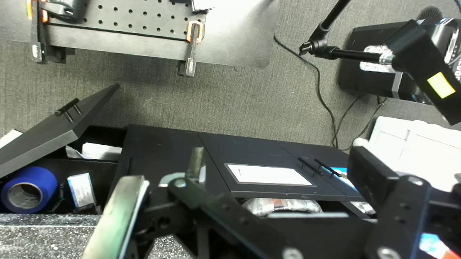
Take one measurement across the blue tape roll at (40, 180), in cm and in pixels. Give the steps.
True size ≈ 11.0 cm
Opposite edges: (15, 176), (45, 206)
Apparent size = √((45 - 15)² + (206 - 176)²) = 42 px
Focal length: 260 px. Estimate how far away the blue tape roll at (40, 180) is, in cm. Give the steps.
Depth = focal length · true size / apparent size = 260 · 11.0 / 42 = 68.1 cm
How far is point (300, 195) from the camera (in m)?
0.77
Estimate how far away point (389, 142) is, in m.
1.40
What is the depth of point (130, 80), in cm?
118.1
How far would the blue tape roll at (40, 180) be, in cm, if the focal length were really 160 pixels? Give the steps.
Depth = focal length · true size / apparent size = 160 · 11.0 / 42 = 41.9 cm
